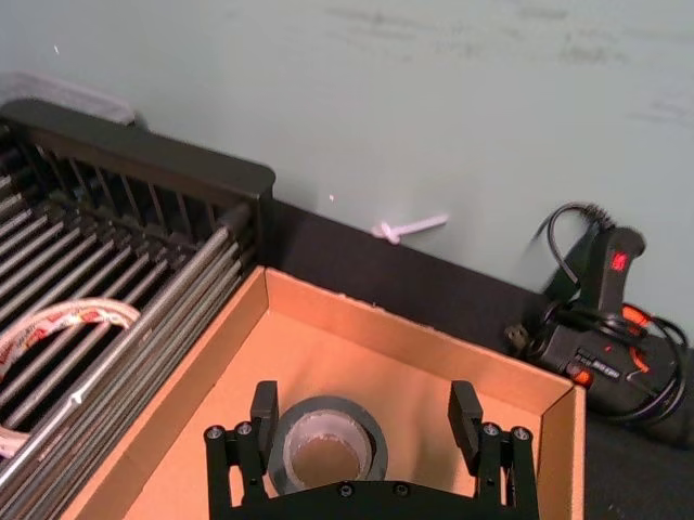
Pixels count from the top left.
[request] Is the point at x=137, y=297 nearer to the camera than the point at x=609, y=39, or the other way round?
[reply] point at x=609, y=39
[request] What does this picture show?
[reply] A black gripper is over an open cardboard box holding a roll of grey tape, with metal rollers on the left and a black device with a coiled cable on the right.
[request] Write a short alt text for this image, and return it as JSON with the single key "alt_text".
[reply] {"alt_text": "Gripper above an open cardboard box with a roll of tape, next to a row of metal rollers"}
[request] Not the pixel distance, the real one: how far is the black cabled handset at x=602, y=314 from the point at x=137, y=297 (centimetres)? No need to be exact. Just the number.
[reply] 29
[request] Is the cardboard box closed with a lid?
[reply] No, the box is open at the top.
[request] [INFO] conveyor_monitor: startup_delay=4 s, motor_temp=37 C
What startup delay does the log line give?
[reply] 4 s
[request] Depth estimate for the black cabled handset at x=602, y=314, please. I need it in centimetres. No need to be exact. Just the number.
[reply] 24
